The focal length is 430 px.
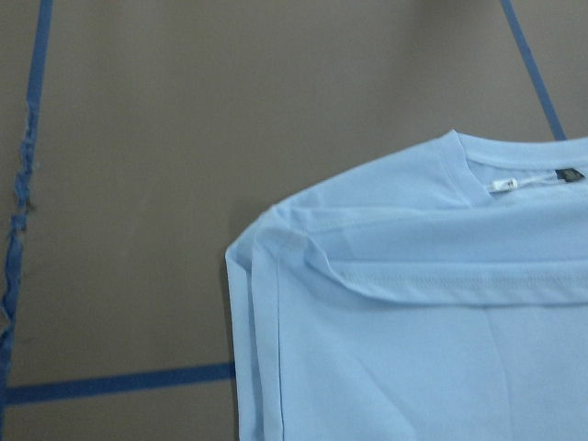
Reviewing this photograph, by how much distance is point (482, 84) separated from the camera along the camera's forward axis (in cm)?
35.2

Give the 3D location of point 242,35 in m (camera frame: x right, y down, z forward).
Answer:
(-0.043, -0.153, 0.347)

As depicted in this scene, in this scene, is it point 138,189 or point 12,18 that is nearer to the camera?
point 138,189

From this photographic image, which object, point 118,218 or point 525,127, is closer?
point 118,218

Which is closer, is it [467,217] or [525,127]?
[467,217]

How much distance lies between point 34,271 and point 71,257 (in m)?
0.022

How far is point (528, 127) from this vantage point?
0.341m

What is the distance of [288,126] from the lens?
31.9 cm

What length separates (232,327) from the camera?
10.17 inches

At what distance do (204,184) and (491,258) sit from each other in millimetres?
201

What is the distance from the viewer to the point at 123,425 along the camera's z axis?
236 mm

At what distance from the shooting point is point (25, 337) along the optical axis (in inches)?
9.75

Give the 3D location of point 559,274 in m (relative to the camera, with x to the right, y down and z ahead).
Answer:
(0.183, 0.035, 0.293)

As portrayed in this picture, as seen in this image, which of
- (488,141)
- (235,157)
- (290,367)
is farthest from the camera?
(488,141)

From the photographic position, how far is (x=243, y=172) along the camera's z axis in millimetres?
302

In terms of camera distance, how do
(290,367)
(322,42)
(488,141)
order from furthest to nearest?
(322,42)
(488,141)
(290,367)

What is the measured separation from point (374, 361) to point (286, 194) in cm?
12.4

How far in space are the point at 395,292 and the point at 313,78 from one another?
0.178 m

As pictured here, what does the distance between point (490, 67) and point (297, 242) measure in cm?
23.1

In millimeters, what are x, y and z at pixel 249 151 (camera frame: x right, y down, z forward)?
(-32, -52, 308)

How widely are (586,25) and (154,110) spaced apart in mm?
393

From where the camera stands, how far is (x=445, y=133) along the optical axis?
331mm

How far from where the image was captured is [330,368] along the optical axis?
25.4 centimetres
